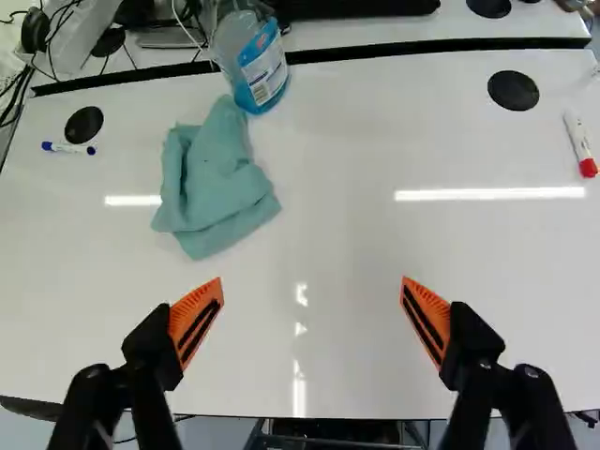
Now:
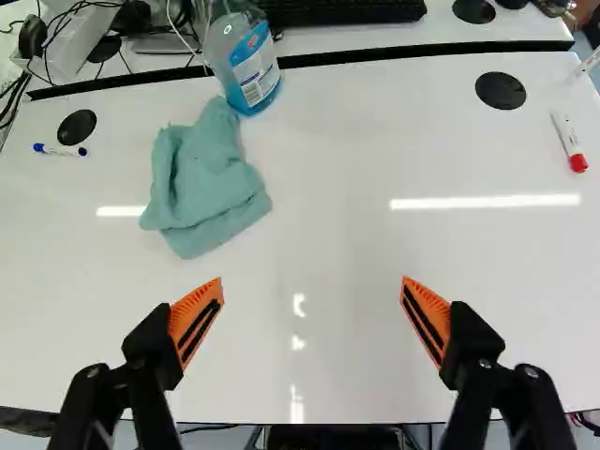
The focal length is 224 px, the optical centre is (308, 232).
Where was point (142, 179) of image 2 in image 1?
[151, 179]
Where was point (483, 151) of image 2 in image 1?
[493, 154]
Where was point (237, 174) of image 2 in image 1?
[246, 177]
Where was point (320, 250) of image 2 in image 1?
[327, 253]
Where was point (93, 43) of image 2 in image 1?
[96, 36]
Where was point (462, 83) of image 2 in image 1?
[474, 82]
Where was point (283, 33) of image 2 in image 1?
[291, 26]
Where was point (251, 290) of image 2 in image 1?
[261, 291]
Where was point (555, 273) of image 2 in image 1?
[558, 279]
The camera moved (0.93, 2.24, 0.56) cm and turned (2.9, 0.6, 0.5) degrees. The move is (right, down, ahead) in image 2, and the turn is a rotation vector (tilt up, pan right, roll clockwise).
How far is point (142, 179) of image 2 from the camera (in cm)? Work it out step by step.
Same point in image 1: (151, 179)
Lens distortion: small
Corrected for the turn = (151, 179) rotated by (-2.9, -0.6, -0.5) degrees = (149, 192)
Disparity in y = 192 - 179 = 13 px
Pixels from centre = 192 - 232 = -40 px
Depth = (focal length * move down - pixels from centre * move ahead) / disparity = (224 * 2.24 - (-40) * 0.56) / 13 = (501.76 - (-22.4)) / 13 = 524.16 / 13 = 40.3 cm
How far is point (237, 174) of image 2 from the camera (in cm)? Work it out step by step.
Same point in image 1: (246, 177)
Lens distortion: small
Corrected for the turn = (246, 177) rotated by (-2.9, -0.6, -0.5) degrees = (244, 189)
Disparity in y = 189 - 174 = 15 px
Pixels from centre = 189 - 232 = -43 px
Depth = (focal length * move down - pixels from centre * move ahead) / disparity = (224 * 2.24 - (-43) * 0.56) / 15 = (501.76 - (-24.08)) / 15 = 525.84 / 15 = 35.1 cm
